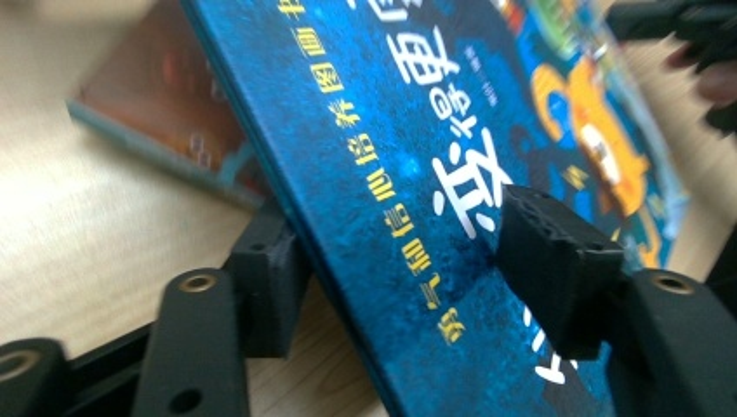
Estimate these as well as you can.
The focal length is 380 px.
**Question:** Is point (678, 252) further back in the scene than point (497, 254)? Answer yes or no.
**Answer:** yes

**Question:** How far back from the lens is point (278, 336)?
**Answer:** roughly 74 mm

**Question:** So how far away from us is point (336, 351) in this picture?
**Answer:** roughly 143 mm

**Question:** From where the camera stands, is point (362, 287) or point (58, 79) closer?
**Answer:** point (362, 287)

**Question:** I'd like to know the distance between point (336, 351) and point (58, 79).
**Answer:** roughly 132 mm

